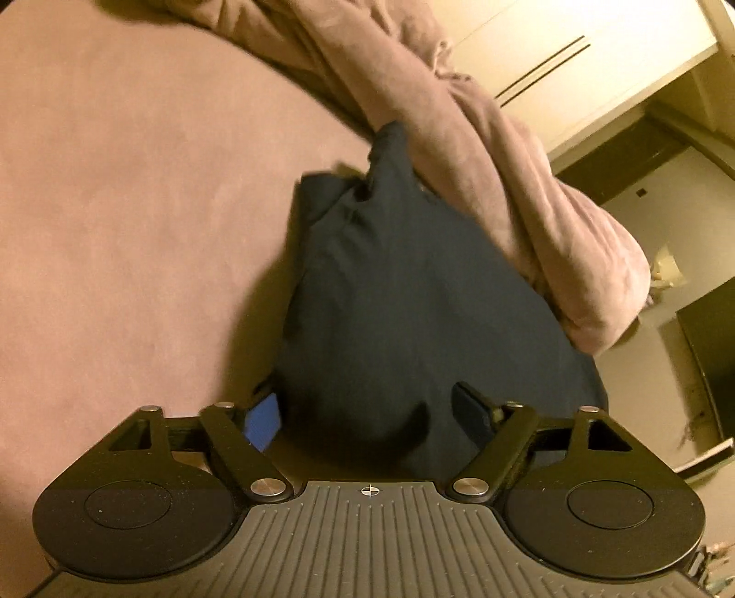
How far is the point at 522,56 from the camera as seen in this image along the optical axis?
1409 millimetres

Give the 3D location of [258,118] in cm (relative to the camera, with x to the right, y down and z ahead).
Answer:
(-11.4, -19.3, 30.7)

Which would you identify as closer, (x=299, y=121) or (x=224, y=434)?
(x=224, y=434)

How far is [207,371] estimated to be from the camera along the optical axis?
0.543 ft

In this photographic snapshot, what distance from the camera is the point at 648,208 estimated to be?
2.11 metres

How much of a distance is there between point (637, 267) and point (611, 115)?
1646 millimetres

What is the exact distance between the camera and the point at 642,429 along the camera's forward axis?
1423 millimetres

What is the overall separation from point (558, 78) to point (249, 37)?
191.9cm

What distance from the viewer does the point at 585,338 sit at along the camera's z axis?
2.131 ft

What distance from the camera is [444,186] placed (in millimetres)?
505

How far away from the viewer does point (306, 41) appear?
372 mm

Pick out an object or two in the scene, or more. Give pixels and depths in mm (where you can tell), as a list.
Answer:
- bunched pink blanket (528, 184): 510 mm
- dark navy garment (414, 299)
- pink bed (138, 207): 175 mm

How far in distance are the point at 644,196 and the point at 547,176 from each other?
9.178 ft

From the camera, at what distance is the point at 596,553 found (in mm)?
35

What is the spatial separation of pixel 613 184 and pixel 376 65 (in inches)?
133.83

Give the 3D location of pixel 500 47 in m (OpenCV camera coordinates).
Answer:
(0.738, -1.434, 1.403)

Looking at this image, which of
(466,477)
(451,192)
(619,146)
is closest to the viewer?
(466,477)

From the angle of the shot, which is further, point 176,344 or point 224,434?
point 176,344
